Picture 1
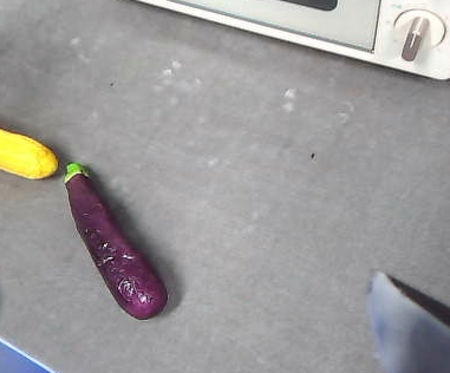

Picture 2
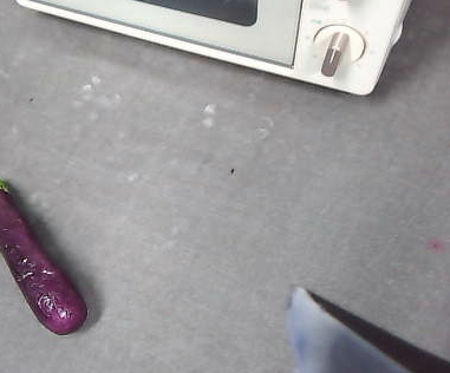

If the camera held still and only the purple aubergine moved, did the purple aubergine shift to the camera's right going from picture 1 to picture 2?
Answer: No
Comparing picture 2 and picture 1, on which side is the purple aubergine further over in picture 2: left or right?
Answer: Left
